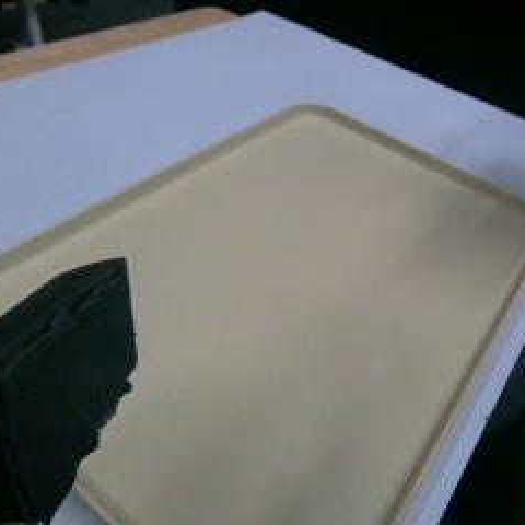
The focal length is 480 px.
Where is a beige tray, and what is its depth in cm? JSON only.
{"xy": [329, 257], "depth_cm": 34.1}
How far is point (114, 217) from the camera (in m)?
0.335
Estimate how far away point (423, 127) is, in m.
0.510
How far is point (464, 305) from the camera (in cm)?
32.8
